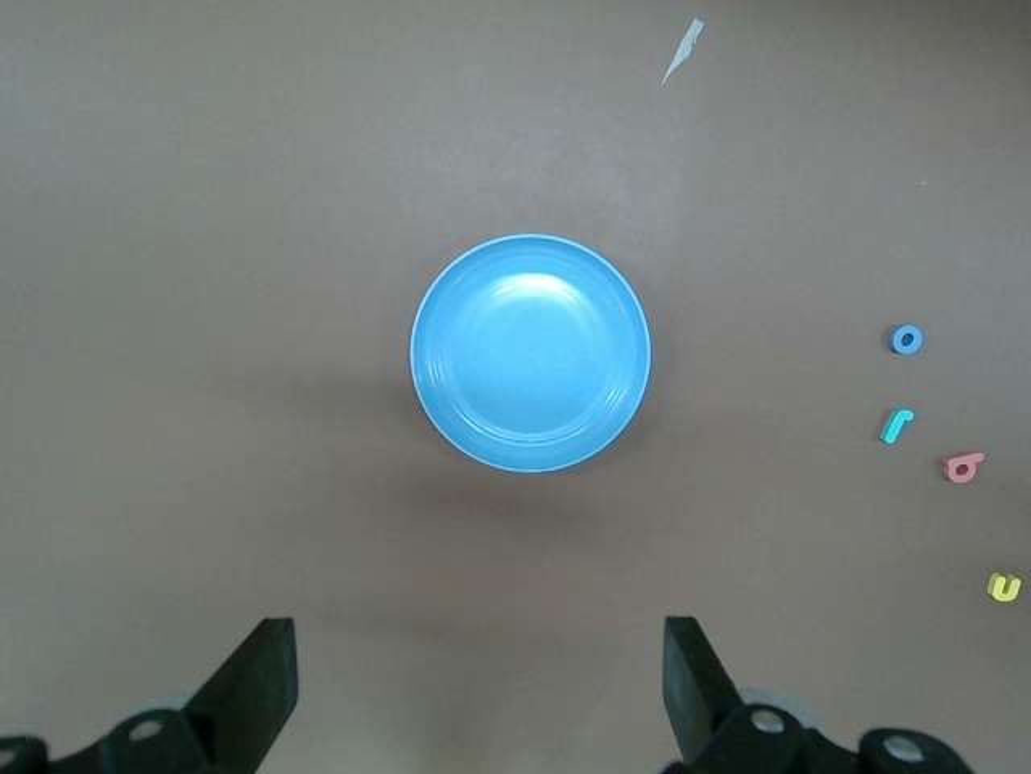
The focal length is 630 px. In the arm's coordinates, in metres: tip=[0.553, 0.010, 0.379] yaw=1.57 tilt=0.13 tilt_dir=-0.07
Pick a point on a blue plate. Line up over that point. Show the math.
Blue plate: pixel (532, 345)
Where the gripper would land: (512, 370)
Error right in the picture ≈ 0.017 m
Error up in the picture ≈ 0.021 m
Picture right, in the arm's axes = (cos(yaw), sin(yaw)) = (cos(1.57), sin(1.57)) = (0.001, 1.000)
Picture up, in the arm's axes = (-sin(yaw), cos(yaw)) = (-1.000, 0.001)
Move = error right * picture right + error up * picture up = 0.017 * (0.001, 1.000) + 0.021 * (-1.000, 0.001) = (-0.021, 0.017) m
Goal = tip + move = (0.553, 0.010) + (-0.021, 0.017) = (0.532, 0.027) m
Distance to move = sqrt((-0.021)^2 + 0.017^2) = 0.027 m
Already lined up (within 0.02 m)? 0.027 >= 0.02, so no
